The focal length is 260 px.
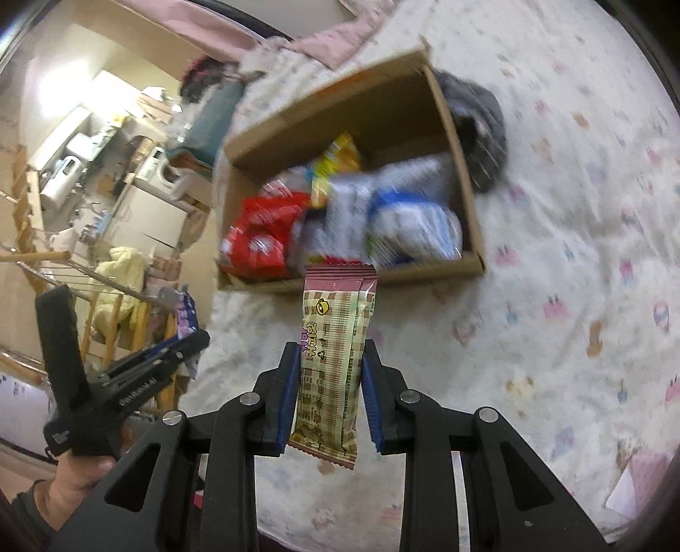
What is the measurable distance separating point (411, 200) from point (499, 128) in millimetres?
145

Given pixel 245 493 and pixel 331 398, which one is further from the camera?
pixel 331 398

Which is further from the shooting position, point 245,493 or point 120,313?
point 120,313

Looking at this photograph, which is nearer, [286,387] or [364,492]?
[286,387]

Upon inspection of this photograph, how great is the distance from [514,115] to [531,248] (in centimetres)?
18.5

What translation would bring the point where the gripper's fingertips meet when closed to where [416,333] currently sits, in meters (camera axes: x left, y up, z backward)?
(-0.078, -0.010, -0.098)

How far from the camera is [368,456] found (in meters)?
0.20

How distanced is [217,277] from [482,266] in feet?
0.93

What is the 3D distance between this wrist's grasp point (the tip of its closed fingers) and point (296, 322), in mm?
192

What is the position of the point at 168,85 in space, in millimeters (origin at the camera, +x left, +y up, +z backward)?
(1912, 2338, -1985)

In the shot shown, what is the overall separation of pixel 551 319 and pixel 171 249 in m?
2.82

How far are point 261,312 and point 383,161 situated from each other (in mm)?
258

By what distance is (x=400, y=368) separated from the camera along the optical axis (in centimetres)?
22.3

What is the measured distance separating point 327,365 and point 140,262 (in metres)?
2.40

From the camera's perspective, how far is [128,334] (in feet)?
5.24

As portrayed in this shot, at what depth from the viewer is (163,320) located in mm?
1617

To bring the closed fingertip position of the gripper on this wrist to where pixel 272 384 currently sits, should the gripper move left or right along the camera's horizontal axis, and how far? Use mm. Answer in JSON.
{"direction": "left", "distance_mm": 22}

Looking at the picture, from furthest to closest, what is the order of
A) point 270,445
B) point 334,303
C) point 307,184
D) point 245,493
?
point 307,184 → point 334,303 → point 270,445 → point 245,493

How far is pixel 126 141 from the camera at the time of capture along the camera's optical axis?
2.01m

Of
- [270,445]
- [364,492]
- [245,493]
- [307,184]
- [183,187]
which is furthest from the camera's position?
[183,187]

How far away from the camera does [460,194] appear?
0.19 m

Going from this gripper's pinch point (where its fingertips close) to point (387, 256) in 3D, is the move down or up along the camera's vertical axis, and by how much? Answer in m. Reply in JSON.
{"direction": "up", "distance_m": 0.058}

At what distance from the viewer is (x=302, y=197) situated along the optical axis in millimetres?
269

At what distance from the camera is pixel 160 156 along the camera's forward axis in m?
2.25

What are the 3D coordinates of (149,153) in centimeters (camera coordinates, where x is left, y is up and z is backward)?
(200.3, 143.3, -214.6)

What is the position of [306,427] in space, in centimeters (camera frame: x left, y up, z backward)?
(1.1, -6.8, -10.9)

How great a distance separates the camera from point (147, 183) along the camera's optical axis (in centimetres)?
211.6
